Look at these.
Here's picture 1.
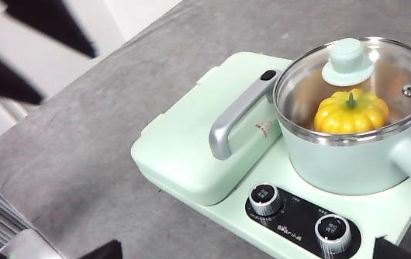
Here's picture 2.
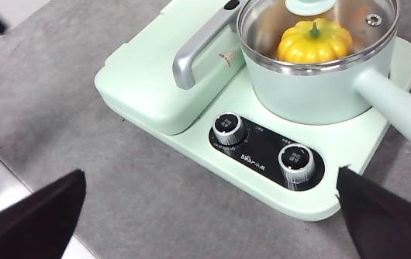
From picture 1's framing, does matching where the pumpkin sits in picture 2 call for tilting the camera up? no
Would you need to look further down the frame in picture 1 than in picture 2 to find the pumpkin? yes
